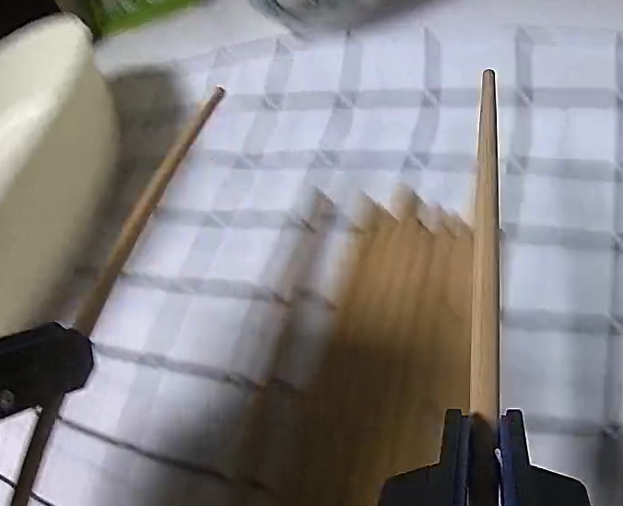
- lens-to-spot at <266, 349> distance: 225mm
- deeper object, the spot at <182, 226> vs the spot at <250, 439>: The spot at <182, 226>
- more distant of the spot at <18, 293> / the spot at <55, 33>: The spot at <55, 33>
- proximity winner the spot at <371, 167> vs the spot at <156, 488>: The spot at <156, 488>
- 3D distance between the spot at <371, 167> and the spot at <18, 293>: 192mm
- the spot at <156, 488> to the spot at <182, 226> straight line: 133mm
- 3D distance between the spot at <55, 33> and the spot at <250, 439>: 337mm
